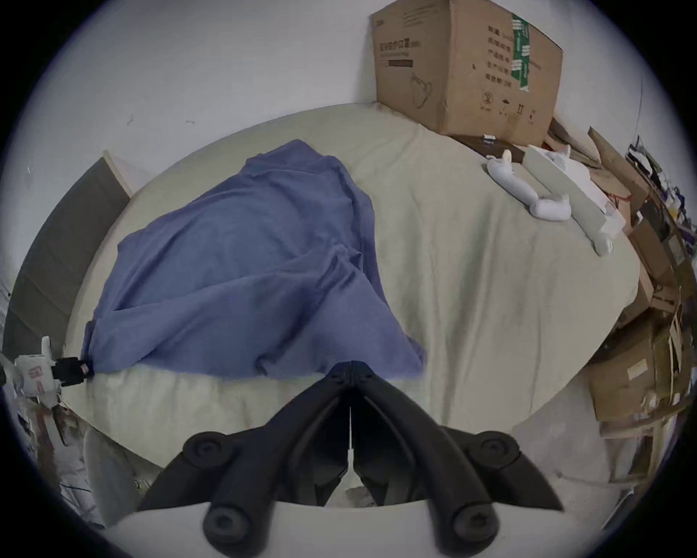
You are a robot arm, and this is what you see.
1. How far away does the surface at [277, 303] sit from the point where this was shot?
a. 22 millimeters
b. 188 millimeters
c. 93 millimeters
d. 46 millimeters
b.
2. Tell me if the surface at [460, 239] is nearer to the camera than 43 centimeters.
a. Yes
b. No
a.
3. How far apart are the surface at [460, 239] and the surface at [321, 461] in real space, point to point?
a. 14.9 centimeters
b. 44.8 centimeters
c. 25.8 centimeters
c.
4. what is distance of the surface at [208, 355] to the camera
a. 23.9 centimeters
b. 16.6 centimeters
b.
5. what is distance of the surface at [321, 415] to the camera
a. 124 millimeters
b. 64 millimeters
b.
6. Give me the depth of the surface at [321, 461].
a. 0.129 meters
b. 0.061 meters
b.
